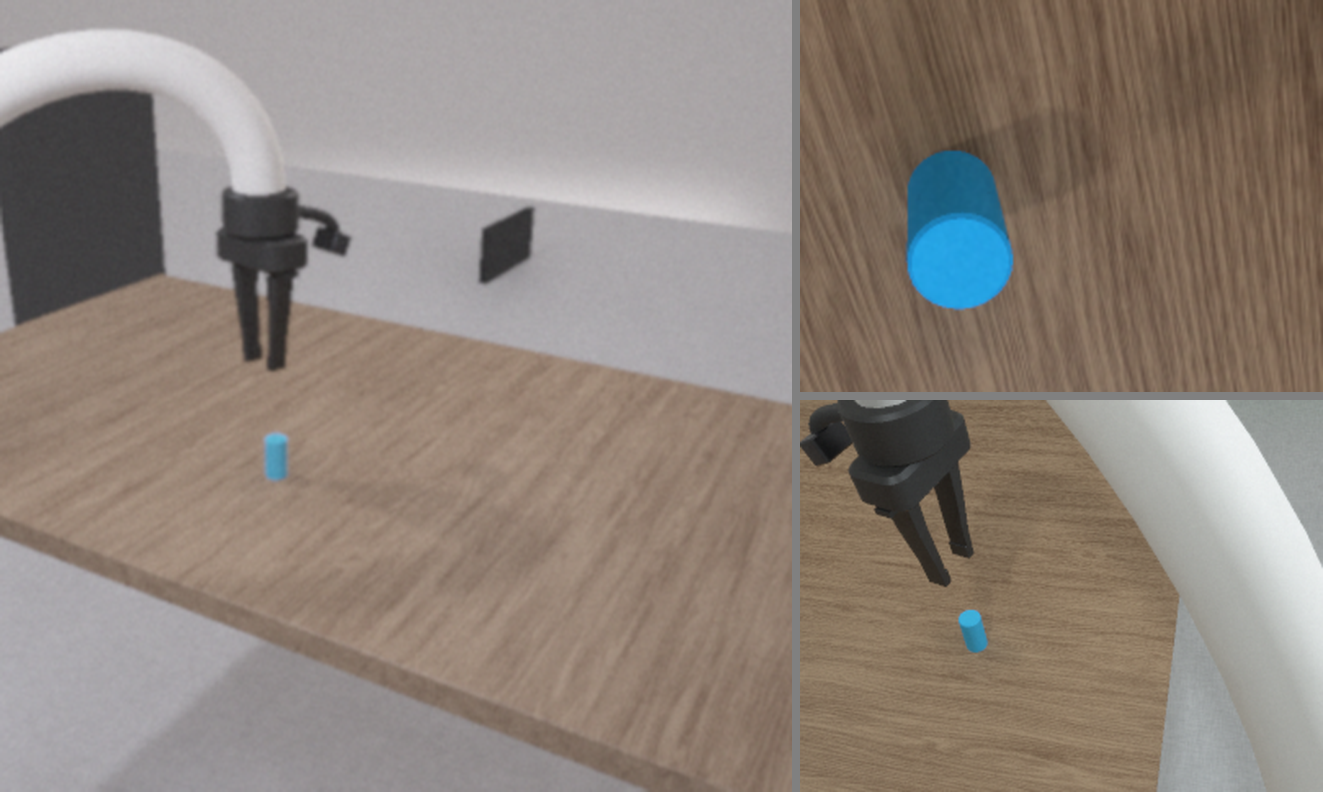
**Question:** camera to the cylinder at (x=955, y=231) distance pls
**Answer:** 0.196 meters

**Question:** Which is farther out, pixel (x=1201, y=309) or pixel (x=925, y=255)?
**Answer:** Pixel (x=1201, y=309)

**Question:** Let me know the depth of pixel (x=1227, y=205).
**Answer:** 0.253 meters

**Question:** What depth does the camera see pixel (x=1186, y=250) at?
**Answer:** 0.256 meters

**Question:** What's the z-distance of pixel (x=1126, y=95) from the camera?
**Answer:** 0.238 meters

